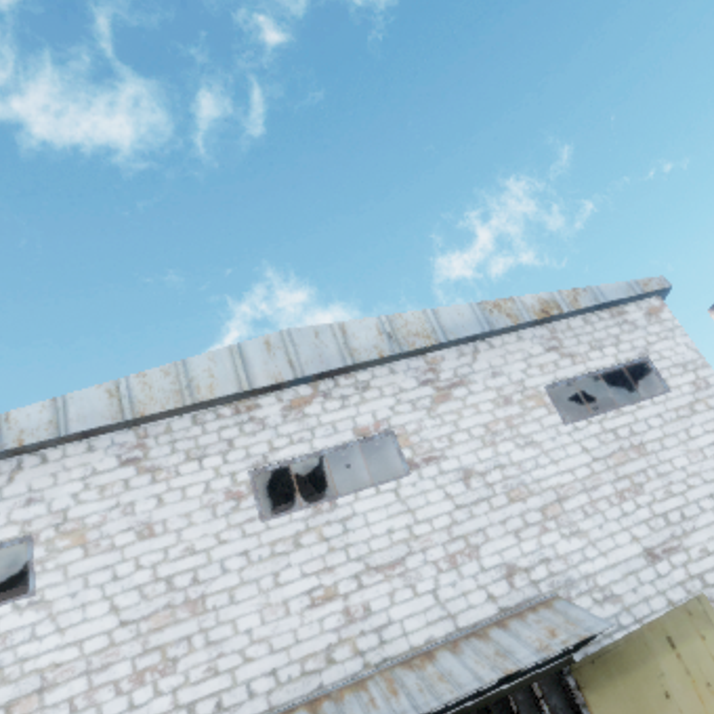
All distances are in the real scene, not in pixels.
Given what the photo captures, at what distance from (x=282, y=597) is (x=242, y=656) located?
1.03m

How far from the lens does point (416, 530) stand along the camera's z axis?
41.4 feet

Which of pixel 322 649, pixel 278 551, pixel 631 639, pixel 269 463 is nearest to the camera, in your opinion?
pixel 631 639

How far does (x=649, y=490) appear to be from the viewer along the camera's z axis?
43.2 feet

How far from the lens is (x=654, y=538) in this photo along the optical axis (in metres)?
12.6

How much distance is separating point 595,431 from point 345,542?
5.72 meters

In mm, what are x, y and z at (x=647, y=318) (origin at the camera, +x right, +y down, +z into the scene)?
(7261, -916, 15765)

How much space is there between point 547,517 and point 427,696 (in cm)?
431

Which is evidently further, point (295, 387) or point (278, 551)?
point (295, 387)

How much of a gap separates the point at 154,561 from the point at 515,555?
6.29 meters

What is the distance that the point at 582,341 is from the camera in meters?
15.3

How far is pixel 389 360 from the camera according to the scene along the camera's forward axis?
14.6 meters

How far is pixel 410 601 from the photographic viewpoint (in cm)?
1189

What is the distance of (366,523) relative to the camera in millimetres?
12665

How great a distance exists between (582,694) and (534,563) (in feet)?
7.30

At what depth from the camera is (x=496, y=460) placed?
1345 centimetres

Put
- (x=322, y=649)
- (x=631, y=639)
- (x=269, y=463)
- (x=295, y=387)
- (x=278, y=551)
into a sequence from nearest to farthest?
(x=631, y=639)
(x=322, y=649)
(x=278, y=551)
(x=269, y=463)
(x=295, y=387)

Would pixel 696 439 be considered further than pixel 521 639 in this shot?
Yes

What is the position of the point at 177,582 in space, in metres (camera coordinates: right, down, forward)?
(-2.86, 3.75, 12.05)

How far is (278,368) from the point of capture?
1416 cm

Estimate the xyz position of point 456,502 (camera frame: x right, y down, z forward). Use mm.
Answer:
(1984, 2822, 12928)

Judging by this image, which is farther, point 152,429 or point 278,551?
point 152,429

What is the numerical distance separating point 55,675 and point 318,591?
13.0ft
